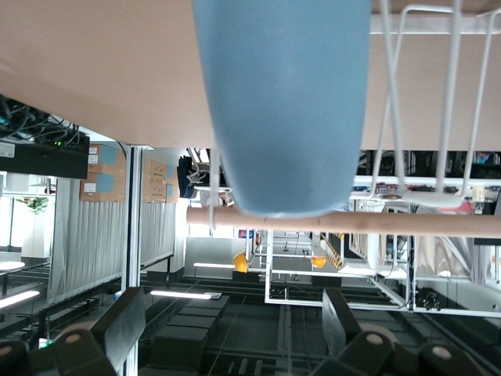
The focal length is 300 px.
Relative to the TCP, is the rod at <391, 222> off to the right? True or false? true
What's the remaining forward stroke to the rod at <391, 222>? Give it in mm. 18
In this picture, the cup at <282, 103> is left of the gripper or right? right
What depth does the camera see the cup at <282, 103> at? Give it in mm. 133
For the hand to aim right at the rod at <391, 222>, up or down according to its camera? up
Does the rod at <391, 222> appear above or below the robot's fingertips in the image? above
